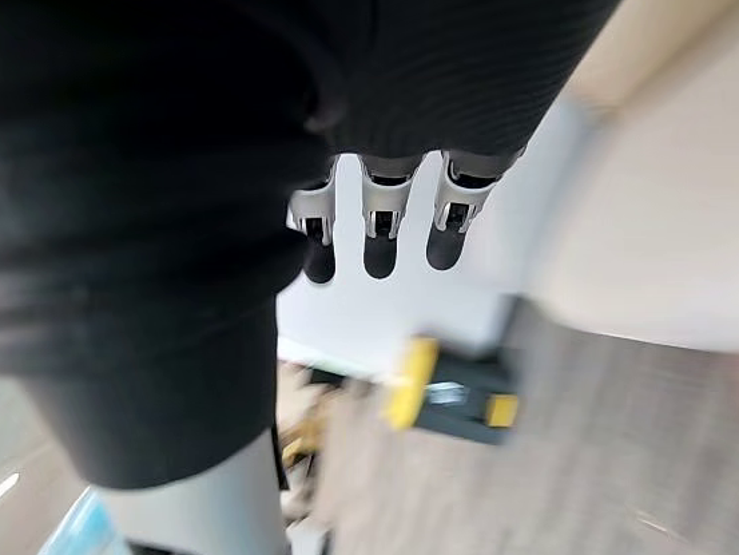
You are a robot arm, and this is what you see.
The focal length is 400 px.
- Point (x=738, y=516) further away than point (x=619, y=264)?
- yes
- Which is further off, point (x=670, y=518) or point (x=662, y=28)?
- point (x=670, y=518)
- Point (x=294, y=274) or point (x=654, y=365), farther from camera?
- point (x=654, y=365)
